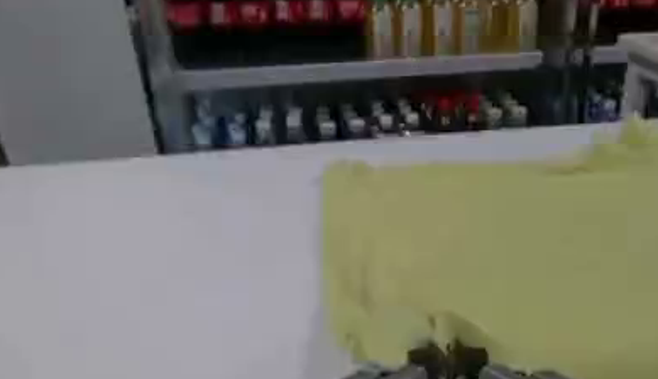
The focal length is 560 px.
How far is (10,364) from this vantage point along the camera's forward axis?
353 millimetres

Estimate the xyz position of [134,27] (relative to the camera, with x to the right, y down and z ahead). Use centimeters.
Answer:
(-36.9, -31.1, 116.4)

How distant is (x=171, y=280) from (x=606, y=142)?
46.8 centimetres

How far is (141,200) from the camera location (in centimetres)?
55.0

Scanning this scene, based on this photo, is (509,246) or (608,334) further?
(509,246)

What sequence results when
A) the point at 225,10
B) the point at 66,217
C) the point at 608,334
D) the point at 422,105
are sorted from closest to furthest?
the point at 608,334 → the point at 66,217 → the point at 225,10 → the point at 422,105

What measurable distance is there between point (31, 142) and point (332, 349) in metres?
1.83

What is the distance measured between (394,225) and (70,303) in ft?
0.80

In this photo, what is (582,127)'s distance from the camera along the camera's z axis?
0.64 metres

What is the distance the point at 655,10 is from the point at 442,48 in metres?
0.58

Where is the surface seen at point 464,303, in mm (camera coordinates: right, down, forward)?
(90, 76, 359)

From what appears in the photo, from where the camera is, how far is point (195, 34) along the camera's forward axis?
129.3 cm

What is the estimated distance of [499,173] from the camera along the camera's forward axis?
539mm

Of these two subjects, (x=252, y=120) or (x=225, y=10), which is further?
(x=252, y=120)

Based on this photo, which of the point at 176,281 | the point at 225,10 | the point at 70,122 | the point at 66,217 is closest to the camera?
the point at 176,281

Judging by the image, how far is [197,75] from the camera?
4.233 ft

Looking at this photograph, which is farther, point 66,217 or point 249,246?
point 66,217

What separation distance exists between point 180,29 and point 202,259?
0.96 meters

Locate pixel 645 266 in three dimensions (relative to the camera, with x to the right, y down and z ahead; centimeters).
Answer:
(23.1, 5.6, 37.7)

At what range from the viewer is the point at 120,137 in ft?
6.27

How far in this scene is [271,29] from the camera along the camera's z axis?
1.29m

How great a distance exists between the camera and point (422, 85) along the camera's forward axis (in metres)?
1.51

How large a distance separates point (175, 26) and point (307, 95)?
1.245ft
